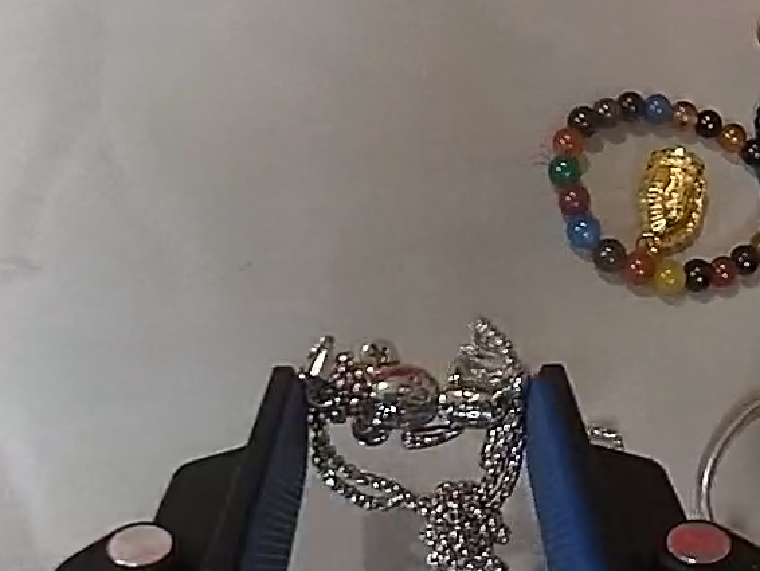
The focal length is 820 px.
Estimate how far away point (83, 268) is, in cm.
16.0
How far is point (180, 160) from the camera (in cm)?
17.6
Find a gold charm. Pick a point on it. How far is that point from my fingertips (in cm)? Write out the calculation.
Where the fingertips would meet: pixel (415, 389), depth: about 13.1 cm
Gold charm: pixel (673, 180), depth: about 19.8 cm
Ahead = object depth - fingertip depth = 19.8 - 13.1 = 6.7 cm
Right of the fingertips: about 6.4 cm
Down from the fingertips: about -3.4 cm
Straight-line distance = sqrt(ahead^2 + right^2 + down^2) = sqrt(6.7^2 + 6.4^2 + (-3.4)^2) = 9.9 cm
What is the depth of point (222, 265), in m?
0.168
